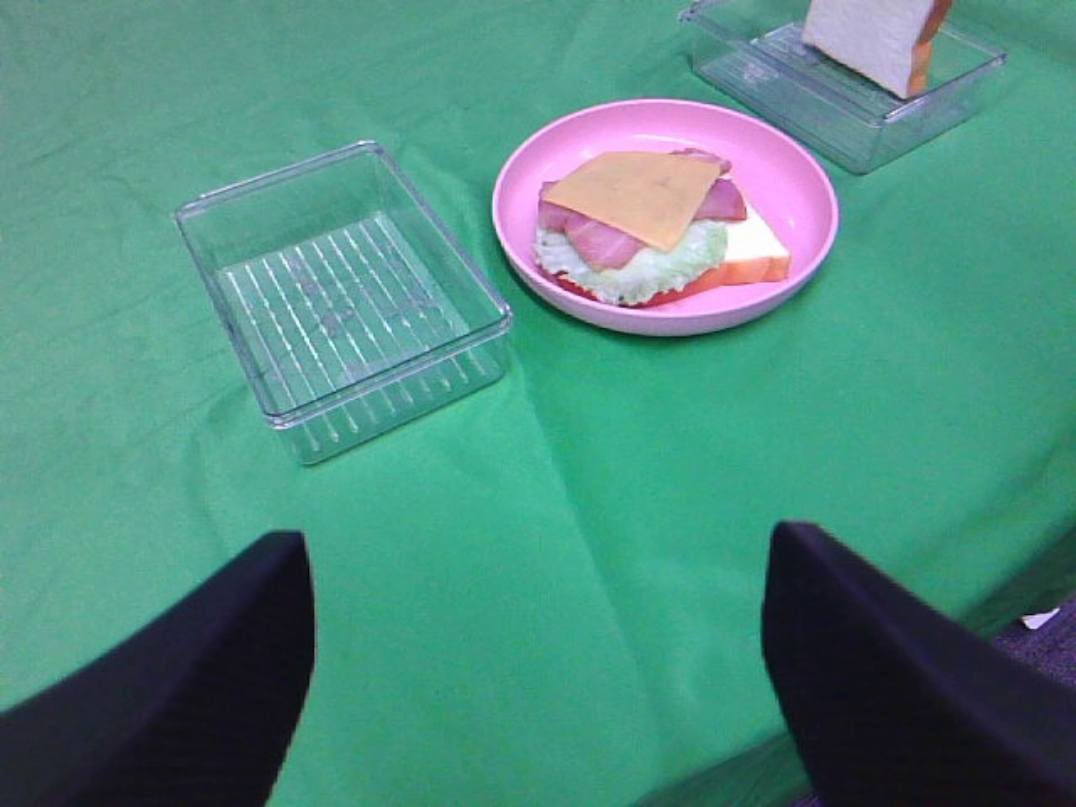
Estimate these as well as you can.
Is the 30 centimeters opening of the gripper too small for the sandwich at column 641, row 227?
No.
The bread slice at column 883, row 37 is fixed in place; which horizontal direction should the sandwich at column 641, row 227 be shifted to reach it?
Right.
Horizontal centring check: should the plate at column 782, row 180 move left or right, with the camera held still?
Left.
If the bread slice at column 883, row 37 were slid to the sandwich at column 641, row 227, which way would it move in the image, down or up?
Down.
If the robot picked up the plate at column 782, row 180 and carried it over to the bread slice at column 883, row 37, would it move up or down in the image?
Up.
